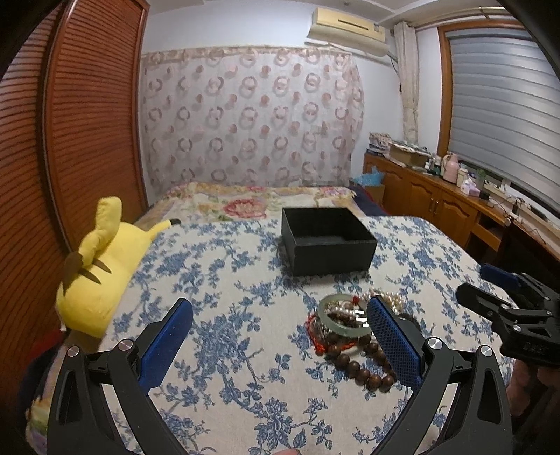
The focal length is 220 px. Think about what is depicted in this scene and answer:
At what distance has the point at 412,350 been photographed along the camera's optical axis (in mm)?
62

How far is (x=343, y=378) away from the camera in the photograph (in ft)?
0.58

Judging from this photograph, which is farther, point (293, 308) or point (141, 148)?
point (141, 148)

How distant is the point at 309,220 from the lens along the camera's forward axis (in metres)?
0.40

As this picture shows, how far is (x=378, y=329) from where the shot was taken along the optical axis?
9.3 centimetres

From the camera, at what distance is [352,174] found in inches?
90.87

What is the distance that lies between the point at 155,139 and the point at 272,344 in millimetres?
2295

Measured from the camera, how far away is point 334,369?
0.19m

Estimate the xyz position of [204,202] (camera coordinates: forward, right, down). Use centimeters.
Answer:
(125.7, -46.1, -22.0)

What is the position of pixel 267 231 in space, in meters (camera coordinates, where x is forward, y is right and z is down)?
(0.428, -0.024, -0.014)

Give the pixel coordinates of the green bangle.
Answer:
(341,327)

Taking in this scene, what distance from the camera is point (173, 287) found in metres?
0.28

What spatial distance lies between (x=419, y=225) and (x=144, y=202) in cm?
144.1

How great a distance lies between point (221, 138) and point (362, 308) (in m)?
2.10

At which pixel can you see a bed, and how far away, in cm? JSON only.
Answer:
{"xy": [252, 200], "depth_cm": 134.6}

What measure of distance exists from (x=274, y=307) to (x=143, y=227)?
897 millimetres

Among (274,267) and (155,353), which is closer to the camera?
(155,353)

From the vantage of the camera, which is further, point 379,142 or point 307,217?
point 379,142

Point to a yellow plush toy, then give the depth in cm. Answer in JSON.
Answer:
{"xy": [102, 266], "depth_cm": 42.3}

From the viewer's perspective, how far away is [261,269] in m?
0.33
